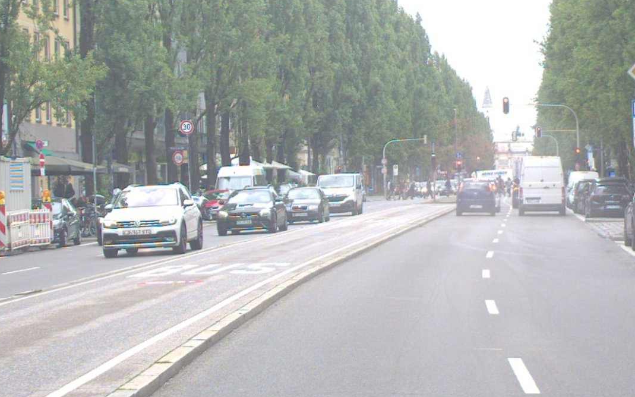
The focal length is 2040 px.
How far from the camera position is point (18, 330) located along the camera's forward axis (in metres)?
19.9

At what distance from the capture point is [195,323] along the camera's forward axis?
20353mm

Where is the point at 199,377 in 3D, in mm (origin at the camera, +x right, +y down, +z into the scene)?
(-916, 1380, 15828)

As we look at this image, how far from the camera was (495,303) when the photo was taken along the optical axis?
82.0ft

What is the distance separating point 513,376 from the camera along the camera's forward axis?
15.9 metres

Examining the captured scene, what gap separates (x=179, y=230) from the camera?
46371mm

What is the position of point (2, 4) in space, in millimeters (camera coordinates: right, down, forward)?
(-10326, -6306, 66862)

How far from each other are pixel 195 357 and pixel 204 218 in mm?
30427

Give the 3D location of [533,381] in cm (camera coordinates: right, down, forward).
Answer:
(164, 138, 1542)

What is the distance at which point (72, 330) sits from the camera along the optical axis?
64.7 ft

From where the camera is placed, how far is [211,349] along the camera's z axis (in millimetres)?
17501

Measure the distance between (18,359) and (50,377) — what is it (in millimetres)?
1785

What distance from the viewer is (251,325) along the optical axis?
21079mm

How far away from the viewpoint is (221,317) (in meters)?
21.4
